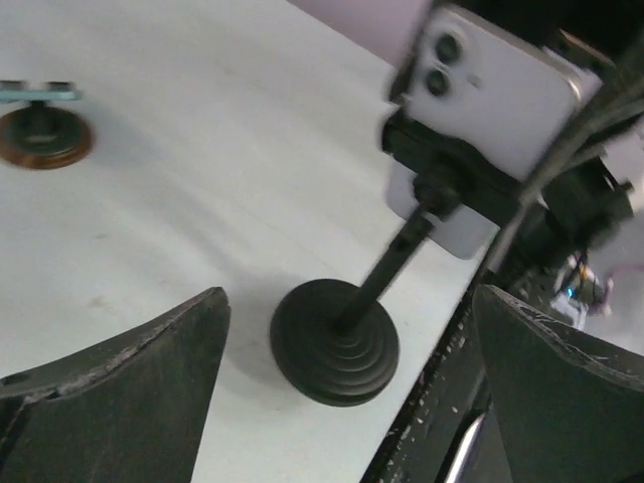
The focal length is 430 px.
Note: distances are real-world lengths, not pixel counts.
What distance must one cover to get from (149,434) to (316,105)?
583 millimetres

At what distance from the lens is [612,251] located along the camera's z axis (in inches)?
23.22

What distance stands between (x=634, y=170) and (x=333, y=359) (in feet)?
1.140

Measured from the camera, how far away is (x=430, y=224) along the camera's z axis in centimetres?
24.0

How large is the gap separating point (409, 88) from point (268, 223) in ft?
0.972

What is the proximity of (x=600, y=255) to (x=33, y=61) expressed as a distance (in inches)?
30.50

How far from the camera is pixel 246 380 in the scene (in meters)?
0.374

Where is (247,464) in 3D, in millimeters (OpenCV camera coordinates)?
(-57, 172, 337)

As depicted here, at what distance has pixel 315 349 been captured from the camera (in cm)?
34.8

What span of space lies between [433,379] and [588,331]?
0.225 meters

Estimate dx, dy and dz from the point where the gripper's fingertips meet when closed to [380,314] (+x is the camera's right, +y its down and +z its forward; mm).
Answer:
(45, 48, 243)

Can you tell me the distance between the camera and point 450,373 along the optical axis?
0.418 meters

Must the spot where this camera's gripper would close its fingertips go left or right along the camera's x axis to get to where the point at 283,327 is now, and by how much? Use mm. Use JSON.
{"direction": "left", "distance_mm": 40}

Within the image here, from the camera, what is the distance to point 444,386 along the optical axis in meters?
0.409

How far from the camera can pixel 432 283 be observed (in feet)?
1.585

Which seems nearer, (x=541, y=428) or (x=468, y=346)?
(x=541, y=428)

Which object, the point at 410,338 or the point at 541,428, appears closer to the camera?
the point at 541,428

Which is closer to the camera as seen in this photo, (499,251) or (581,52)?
(581,52)

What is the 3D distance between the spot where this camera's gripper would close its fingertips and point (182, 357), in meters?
0.058

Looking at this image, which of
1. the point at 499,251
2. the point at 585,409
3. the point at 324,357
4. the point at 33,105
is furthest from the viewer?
the point at 499,251

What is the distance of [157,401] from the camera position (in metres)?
0.100

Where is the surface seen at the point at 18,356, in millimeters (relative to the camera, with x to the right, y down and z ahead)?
(-233, 89, 348)

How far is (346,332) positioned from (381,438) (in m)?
0.101

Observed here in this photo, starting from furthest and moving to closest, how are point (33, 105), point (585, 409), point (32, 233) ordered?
point (33, 105) > point (32, 233) > point (585, 409)

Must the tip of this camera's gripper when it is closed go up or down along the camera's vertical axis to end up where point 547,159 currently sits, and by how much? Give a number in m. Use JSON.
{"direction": "up", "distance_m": 0.053}

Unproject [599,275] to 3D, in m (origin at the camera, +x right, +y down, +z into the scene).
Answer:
(0.373, 0.045, 0.554)

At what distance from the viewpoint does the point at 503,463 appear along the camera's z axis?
37.5cm
